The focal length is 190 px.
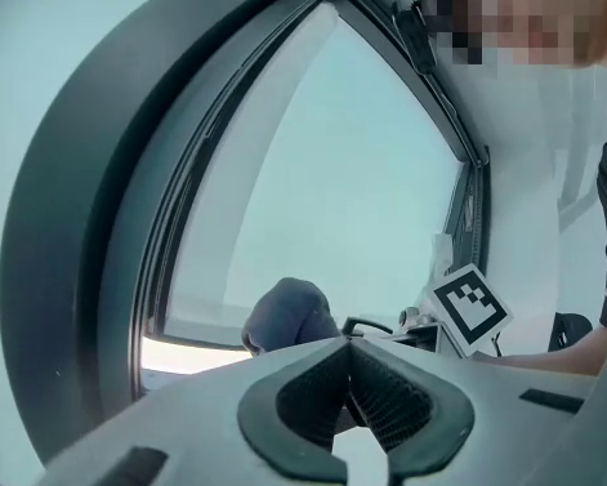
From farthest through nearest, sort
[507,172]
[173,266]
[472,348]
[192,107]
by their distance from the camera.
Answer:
[507,172]
[173,266]
[192,107]
[472,348]

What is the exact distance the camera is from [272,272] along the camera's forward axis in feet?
1.27

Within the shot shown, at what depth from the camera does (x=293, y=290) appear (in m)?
0.17

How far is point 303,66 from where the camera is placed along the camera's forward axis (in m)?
0.33

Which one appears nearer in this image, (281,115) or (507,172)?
(281,115)

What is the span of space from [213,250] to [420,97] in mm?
685

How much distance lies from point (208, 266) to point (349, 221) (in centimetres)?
31.1

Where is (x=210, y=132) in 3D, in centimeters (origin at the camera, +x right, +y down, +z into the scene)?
(-14.1, -15.9, 26.1)

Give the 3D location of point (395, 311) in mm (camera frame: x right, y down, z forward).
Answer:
(303, 237, 589)

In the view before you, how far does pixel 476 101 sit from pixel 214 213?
2.779ft

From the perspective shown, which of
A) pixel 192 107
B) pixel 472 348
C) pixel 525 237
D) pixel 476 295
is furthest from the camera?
pixel 525 237

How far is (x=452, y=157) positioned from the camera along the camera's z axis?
0.62m

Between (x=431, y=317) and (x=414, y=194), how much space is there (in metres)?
0.53

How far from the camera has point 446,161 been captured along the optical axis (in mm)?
606

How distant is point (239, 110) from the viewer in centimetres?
28.1

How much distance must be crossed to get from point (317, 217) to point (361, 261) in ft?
0.57

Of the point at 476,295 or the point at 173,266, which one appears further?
the point at 173,266

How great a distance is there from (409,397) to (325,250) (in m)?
0.38

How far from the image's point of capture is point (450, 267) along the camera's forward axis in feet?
2.00

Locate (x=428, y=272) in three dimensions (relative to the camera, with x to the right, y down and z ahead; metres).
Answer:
(0.479, 0.118, 0.647)

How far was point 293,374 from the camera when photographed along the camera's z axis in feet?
0.23

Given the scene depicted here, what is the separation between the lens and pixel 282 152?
0.36 m

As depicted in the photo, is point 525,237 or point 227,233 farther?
point 525,237
